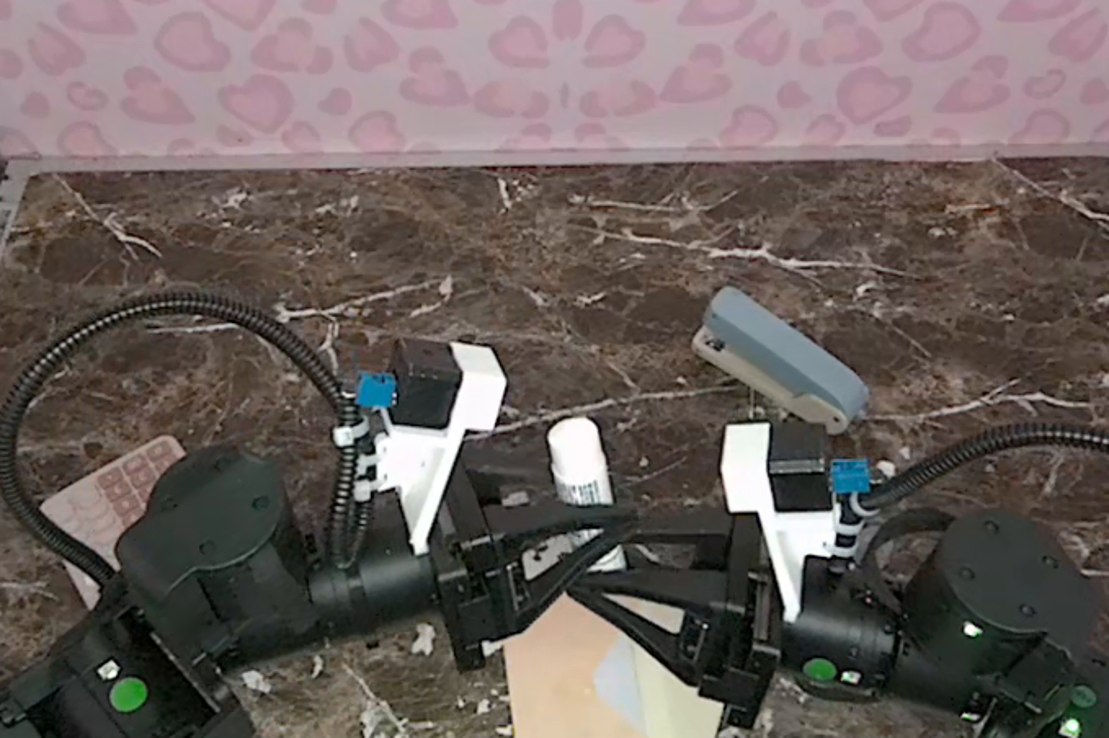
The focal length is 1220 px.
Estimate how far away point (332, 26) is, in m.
1.15
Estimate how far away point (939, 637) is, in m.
0.54
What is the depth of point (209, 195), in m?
1.21
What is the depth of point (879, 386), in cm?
105.7
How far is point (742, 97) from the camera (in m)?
1.22
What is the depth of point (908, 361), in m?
1.08
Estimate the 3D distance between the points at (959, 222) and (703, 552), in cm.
68.0
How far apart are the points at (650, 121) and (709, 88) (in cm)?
6.7
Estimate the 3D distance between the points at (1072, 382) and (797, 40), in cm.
39.7
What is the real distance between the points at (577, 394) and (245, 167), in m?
0.43
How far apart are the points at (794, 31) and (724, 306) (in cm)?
29.7
